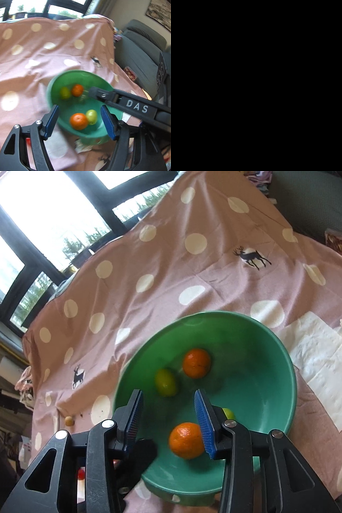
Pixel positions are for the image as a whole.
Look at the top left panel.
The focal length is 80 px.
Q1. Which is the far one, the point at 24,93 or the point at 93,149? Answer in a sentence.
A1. Of the pair the point at 24,93 and the point at 93,149, the one farther out is the point at 24,93.

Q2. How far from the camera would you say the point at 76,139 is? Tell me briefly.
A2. The point at 76,139 is at a depth of 17.5 cm.

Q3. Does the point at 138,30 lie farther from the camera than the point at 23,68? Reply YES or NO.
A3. YES

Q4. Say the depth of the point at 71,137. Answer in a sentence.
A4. The point at 71,137 lies at roughly 17.1 cm from the camera.

